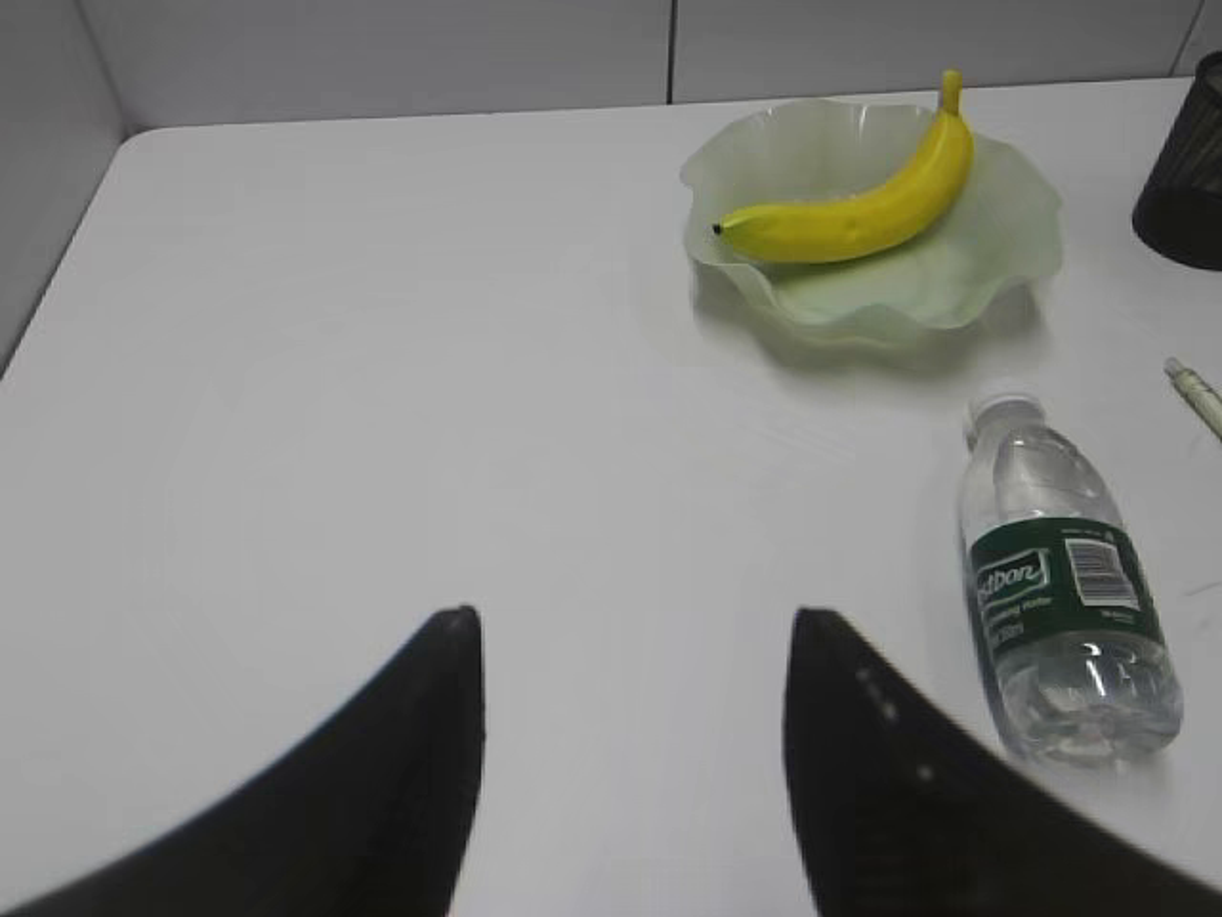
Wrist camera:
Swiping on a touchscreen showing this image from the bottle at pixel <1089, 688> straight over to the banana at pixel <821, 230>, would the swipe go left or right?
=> left
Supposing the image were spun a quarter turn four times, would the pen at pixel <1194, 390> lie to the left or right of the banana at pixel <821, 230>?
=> right
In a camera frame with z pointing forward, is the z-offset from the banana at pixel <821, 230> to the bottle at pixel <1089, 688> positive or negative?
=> negative
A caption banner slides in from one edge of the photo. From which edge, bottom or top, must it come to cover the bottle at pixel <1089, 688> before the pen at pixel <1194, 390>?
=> bottom
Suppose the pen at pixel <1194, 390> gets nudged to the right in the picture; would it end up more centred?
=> no
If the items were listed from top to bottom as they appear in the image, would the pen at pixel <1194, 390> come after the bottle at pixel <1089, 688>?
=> no
